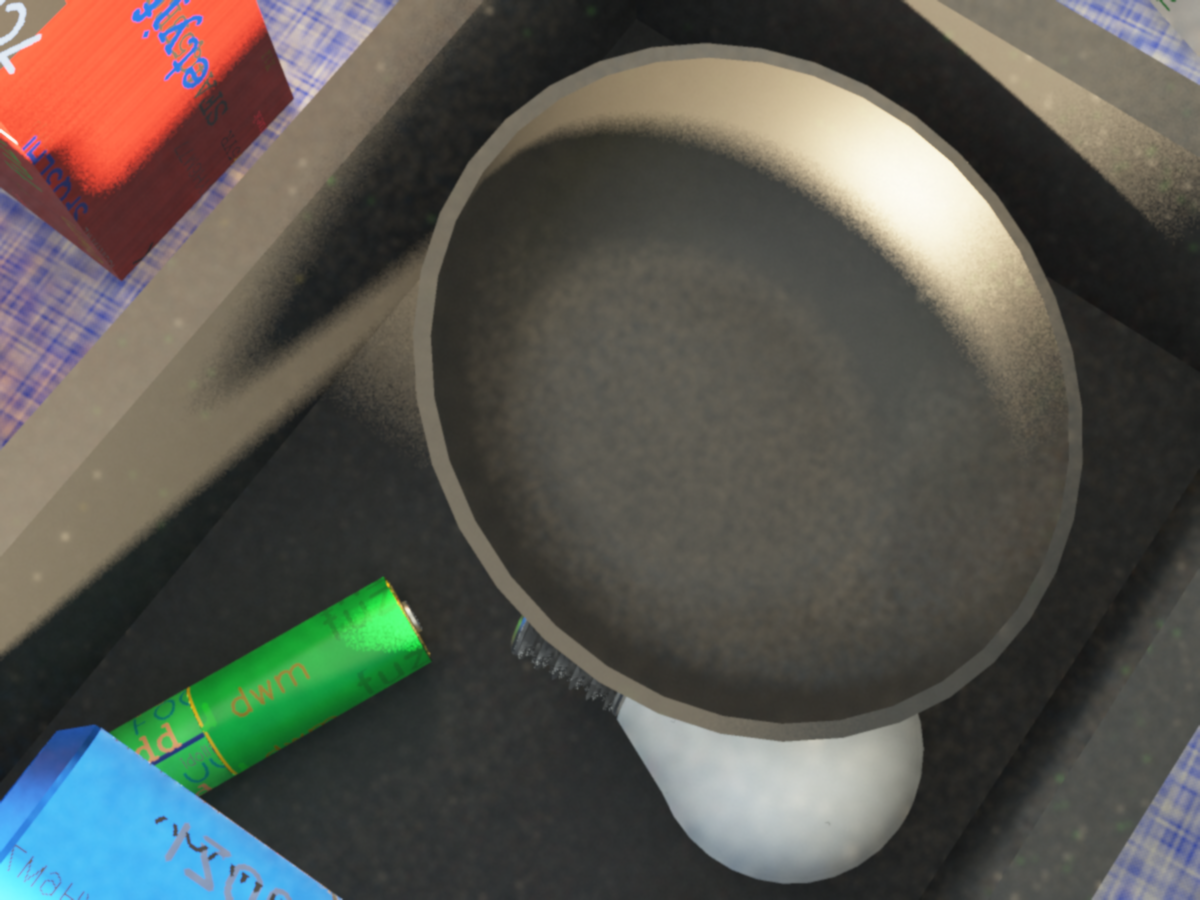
**Question:** If I'm looking through this camera, how far away is pixel (136, 366)?
**Answer:** Approx. 290 mm.

**Question:** I'm checking: pixel (377, 748) further than 470 mm from the camera? Write 1 for yes and 0 for no.
**Answer:** 0

**Question:** Guess how far the battery located at (280, 690) is from the lens.
**Answer:** Approx. 322 mm.

